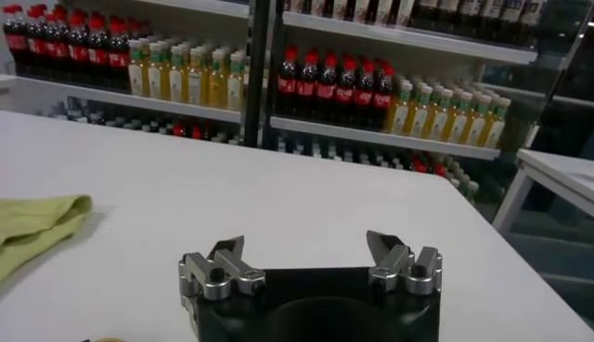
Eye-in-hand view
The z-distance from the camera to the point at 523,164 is 100 centimeters.
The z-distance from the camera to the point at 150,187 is 47 centimeters.
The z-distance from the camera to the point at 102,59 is 109 centimeters.
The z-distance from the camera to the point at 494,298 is 37 centimeters.
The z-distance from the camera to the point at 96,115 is 126 centimeters.
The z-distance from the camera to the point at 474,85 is 130 centimeters.
